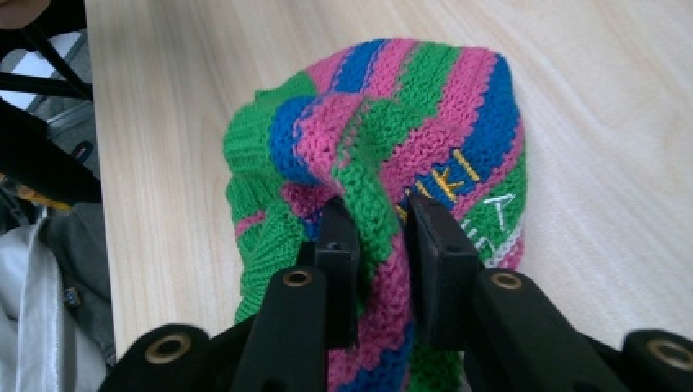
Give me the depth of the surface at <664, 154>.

13.0 centimetres

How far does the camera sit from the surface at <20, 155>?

37.6 centimetres

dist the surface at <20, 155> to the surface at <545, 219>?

48.9 centimetres

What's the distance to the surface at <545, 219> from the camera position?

13.3 centimetres

